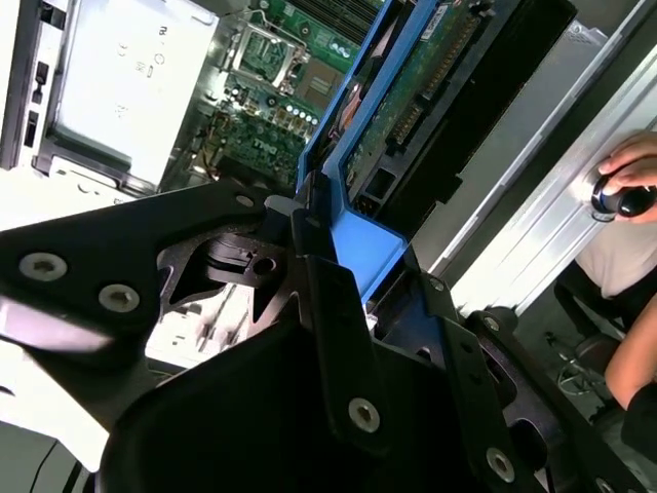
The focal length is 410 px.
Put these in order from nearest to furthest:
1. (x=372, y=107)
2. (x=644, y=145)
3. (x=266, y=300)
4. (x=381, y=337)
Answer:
(x=266, y=300)
(x=381, y=337)
(x=372, y=107)
(x=644, y=145)

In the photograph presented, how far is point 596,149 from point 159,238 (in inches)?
21.96

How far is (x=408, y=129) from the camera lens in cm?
12.4

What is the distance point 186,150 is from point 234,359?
36.9 centimetres

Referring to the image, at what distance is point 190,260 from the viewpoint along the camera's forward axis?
101 millimetres

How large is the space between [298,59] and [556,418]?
38.0 centimetres

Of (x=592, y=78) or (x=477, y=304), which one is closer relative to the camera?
(x=592, y=78)

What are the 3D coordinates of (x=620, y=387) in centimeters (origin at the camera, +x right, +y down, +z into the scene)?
(55.0, 26.8, 75.3)

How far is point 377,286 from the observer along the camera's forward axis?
0.136 meters

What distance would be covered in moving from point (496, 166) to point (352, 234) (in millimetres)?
254

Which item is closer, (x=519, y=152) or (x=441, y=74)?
(x=441, y=74)

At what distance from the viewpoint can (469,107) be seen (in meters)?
0.117

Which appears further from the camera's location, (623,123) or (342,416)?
(623,123)

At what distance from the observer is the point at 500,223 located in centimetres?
32.8

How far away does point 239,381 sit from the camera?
0.227ft

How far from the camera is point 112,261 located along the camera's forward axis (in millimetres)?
73

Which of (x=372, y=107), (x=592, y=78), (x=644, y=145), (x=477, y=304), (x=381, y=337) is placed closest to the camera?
(x=381, y=337)

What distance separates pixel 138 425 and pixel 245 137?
1.327ft

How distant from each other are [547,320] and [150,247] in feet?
6.272

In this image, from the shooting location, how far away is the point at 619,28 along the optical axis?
0.267 metres

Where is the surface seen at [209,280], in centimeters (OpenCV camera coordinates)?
(-3.0, 0.9, 10.5)

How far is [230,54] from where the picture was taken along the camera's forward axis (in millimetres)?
365

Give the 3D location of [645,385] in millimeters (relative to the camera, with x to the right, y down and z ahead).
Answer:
(576, 255, 727)
